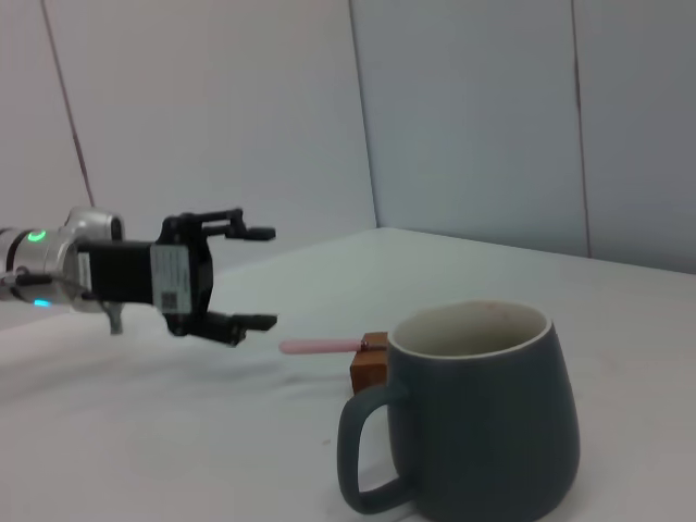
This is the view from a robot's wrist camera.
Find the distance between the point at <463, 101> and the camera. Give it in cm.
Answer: about 82.1 centimeters
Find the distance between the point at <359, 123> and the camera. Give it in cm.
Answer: about 98.4 centimeters
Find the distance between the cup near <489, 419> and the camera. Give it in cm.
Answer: about 28.5 centimeters
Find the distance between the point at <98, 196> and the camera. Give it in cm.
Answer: about 81.2 centimeters
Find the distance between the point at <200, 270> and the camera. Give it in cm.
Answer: about 49.3 centimeters
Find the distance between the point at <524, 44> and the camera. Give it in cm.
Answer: about 72.9 centimeters
